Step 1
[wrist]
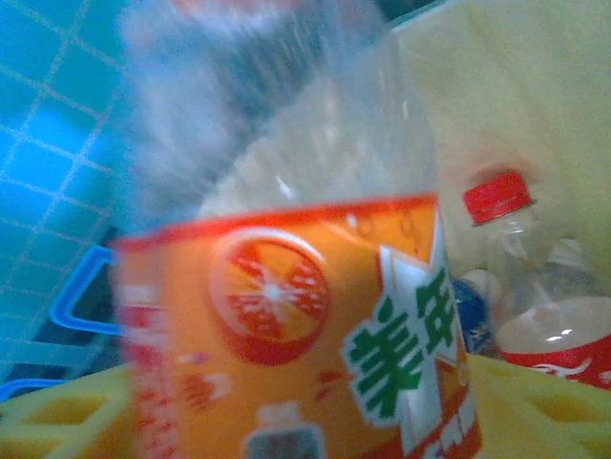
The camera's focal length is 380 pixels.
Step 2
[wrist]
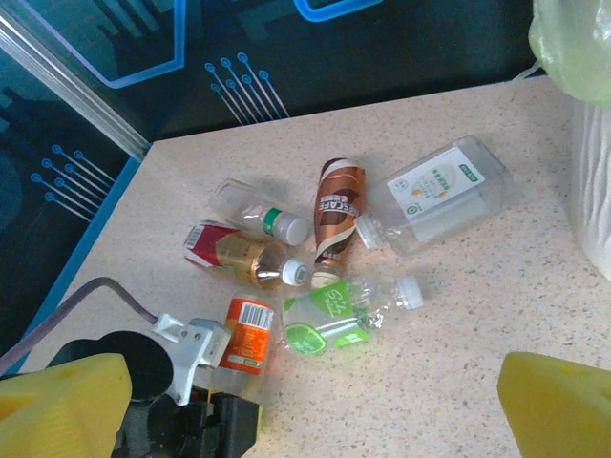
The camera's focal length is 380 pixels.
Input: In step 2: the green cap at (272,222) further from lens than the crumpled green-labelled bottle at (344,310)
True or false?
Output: true
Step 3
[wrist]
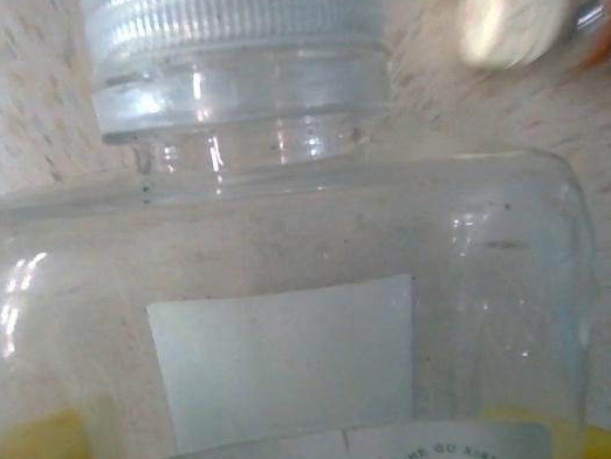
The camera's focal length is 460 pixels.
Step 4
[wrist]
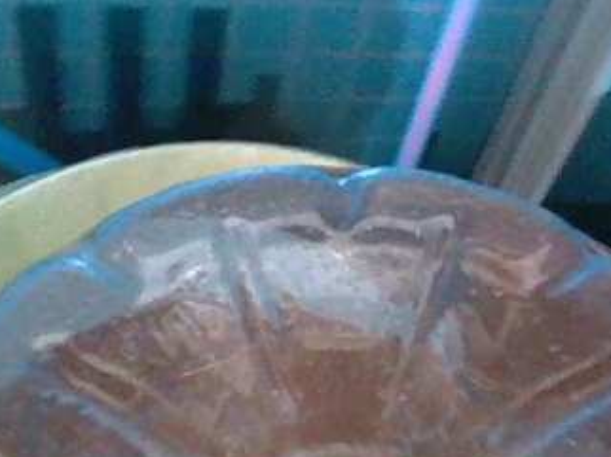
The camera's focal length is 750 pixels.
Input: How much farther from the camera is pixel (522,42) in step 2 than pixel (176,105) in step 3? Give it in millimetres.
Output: 368
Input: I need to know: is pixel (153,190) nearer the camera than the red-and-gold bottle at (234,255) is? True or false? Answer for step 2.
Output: false
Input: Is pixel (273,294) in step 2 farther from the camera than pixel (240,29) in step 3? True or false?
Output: true
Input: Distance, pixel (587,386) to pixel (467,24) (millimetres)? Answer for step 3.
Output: 136
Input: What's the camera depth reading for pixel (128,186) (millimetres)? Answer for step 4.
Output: 311
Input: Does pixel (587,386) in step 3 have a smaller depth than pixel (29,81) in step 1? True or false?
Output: true
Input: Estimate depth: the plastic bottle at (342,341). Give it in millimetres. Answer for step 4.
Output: 70
